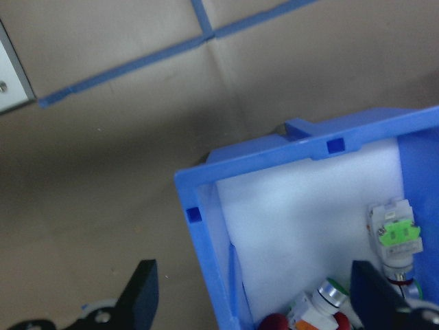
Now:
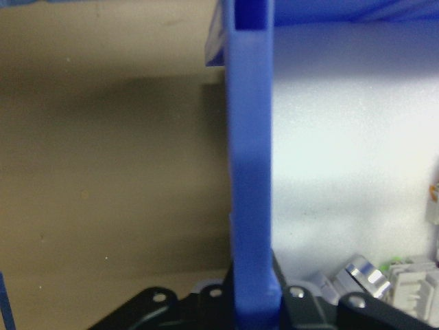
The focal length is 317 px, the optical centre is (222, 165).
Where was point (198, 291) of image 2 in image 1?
on the gripper
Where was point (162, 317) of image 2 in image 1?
on the gripper
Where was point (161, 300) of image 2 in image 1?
on the gripper
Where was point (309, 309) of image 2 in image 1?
on the gripper
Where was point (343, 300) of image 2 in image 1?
on the gripper
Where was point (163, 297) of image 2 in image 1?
on the gripper
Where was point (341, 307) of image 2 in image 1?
on the gripper
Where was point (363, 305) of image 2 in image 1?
on the gripper
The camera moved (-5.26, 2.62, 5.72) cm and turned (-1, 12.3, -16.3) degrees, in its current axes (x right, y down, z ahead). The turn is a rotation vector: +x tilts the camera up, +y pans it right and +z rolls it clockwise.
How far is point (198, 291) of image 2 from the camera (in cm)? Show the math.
Match in image 1: it moves with the camera, so can't triangulate
Depth ~ 11.5 cm
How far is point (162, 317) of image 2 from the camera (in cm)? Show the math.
Match in image 1: it moves with the camera, so can't triangulate
Depth ~ 10.0 cm
